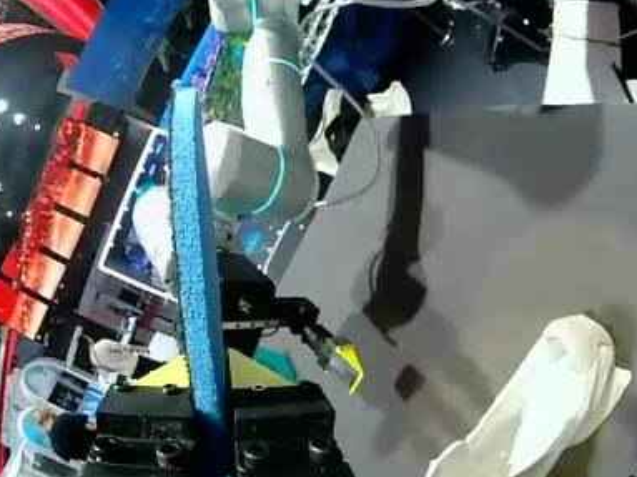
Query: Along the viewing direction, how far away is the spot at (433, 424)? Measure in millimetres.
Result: 376 mm
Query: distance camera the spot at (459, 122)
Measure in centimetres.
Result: 57.0 cm
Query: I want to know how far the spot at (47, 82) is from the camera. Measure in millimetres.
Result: 4481 mm
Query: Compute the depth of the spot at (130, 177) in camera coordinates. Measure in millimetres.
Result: 5730 mm
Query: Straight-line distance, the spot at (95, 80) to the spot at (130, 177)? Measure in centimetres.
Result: 445.7 cm
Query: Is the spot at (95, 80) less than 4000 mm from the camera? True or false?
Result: True
